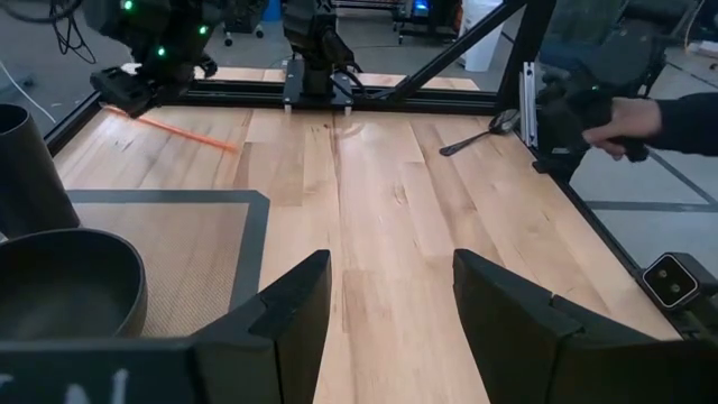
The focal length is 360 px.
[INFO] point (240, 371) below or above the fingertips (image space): Below.
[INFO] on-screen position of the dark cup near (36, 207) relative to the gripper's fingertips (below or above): Above.
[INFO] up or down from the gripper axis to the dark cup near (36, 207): Down.
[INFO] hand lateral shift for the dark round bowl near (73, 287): 26.1 centimetres to the left.
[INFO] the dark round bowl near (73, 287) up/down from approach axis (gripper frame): 11.8 centimetres down.
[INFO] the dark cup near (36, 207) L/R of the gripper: Left.
